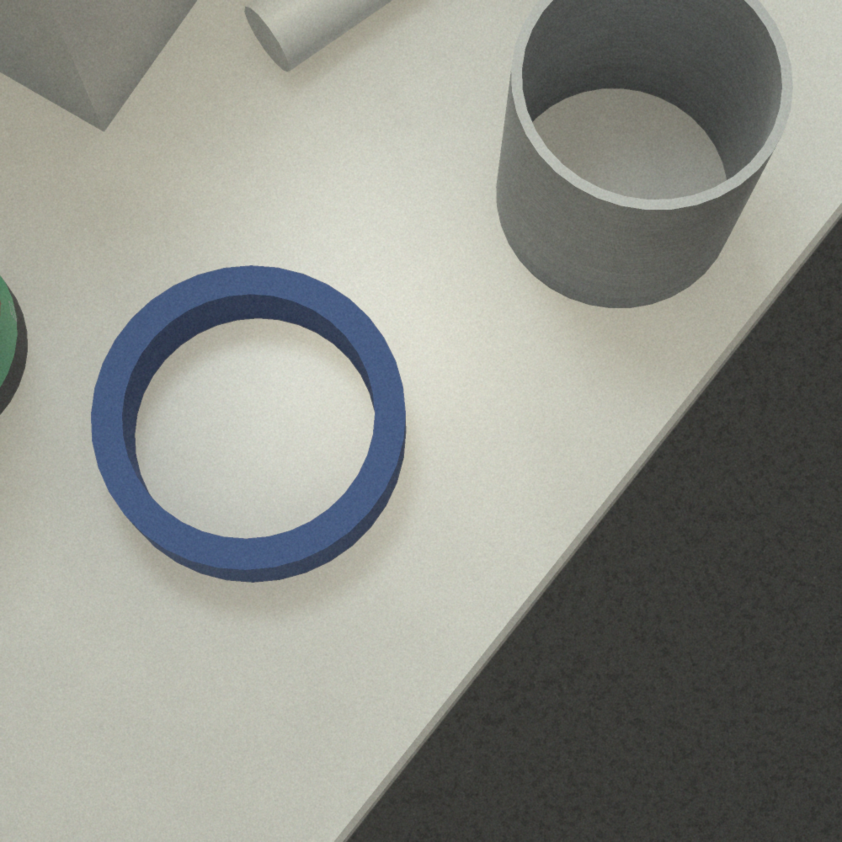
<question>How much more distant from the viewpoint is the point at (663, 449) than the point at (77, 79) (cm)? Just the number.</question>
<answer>72.0</answer>
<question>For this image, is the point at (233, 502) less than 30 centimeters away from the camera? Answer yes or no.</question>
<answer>no</answer>
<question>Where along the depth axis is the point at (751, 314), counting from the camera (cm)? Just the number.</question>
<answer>52.3</answer>
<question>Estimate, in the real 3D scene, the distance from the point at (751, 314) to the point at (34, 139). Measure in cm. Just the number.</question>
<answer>24.2</answer>
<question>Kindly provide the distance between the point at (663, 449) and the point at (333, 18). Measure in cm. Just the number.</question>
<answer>74.3</answer>
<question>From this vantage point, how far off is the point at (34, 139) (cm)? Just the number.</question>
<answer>53.7</answer>
